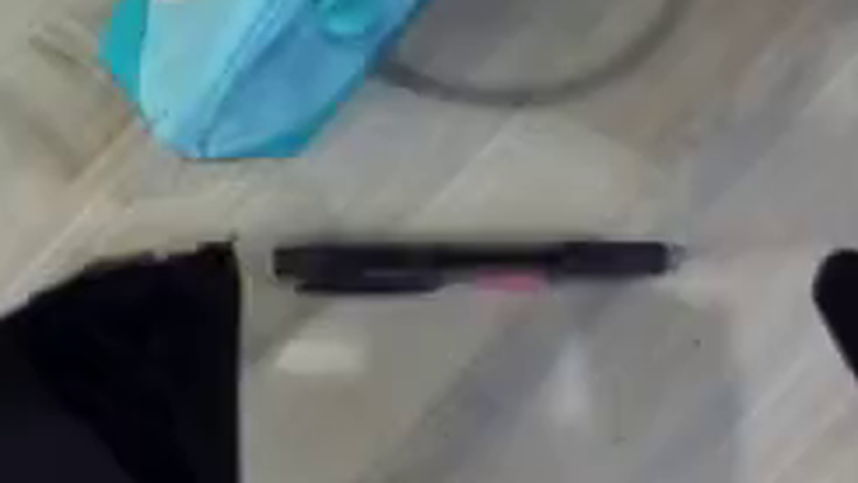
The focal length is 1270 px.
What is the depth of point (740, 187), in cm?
42.3
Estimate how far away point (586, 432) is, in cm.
41.6
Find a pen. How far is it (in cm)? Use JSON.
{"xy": [467, 271], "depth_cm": 41.8}
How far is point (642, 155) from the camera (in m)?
0.425
